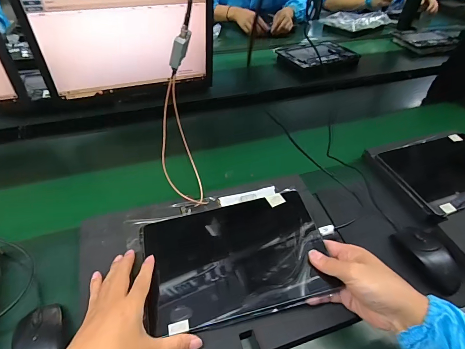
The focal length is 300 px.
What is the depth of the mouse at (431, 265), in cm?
48.4
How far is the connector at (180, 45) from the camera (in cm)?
38.3
